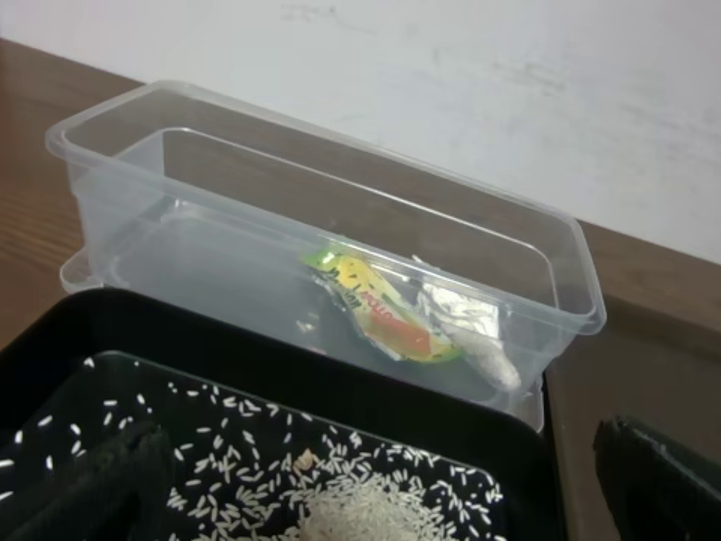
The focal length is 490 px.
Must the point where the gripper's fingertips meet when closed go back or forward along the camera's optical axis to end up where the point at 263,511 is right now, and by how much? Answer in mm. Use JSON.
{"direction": "forward", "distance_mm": 139}

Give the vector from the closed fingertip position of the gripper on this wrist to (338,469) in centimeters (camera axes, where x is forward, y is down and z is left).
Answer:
(16.5, 7.2, 1.5)

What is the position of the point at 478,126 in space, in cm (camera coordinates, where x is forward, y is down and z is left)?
(56.6, -16.8, -13.9)

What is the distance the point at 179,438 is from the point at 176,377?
4.0cm

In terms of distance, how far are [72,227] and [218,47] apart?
12.19 inches

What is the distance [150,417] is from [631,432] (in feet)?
0.800

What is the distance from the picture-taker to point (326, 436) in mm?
274

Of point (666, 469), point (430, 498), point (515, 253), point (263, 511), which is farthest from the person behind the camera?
point (515, 253)

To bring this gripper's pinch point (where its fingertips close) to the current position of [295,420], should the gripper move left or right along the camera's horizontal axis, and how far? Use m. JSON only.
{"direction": "left", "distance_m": 0.040}

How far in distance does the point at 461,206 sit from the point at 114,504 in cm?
31.6

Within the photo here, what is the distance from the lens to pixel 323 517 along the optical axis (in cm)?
23.7

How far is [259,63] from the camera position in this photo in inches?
22.66

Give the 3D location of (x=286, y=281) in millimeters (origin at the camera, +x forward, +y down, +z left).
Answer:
(285, 6, 42)

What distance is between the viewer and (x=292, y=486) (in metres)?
0.248

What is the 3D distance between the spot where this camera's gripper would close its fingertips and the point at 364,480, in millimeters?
180

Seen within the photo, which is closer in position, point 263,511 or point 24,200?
point 263,511

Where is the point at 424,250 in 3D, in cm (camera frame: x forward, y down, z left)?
(39.0, -1.6, -5.2)

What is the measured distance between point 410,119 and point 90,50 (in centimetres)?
40.0

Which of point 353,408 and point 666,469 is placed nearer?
point 666,469

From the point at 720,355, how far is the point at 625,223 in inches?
8.37

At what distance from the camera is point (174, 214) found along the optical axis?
27.4cm

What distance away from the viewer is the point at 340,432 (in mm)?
279

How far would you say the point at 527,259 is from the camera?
1.185 feet

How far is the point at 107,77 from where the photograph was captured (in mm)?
602

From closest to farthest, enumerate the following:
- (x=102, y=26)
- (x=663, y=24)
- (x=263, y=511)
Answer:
(x=263, y=511)
(x=663, y=24)
(x=102, y=26)

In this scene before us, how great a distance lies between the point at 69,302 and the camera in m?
0.258

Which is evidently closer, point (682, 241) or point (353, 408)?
point (353, 408)
